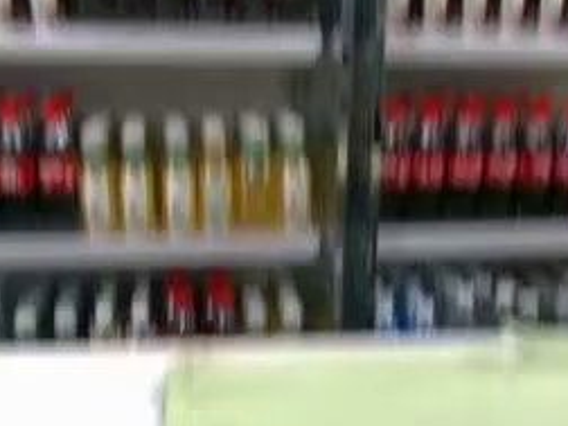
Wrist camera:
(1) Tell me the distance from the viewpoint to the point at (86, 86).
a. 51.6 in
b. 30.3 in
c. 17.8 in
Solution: a
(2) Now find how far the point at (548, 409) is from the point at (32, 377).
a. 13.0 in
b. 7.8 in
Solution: a
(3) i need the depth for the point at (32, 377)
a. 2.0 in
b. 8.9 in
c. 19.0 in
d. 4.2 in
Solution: c
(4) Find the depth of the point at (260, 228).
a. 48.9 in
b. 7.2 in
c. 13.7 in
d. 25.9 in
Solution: a
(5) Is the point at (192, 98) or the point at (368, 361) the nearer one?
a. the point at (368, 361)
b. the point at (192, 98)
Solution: a
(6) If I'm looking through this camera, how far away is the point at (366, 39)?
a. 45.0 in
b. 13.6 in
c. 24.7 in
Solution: a
